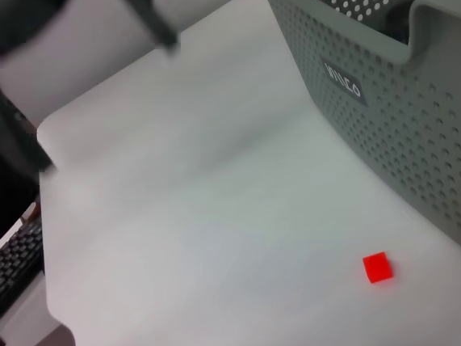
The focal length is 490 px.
the red block located at <378, 267> physical width: 2 cm.
the red block located at <378, 267> observed depth: 33 cm.
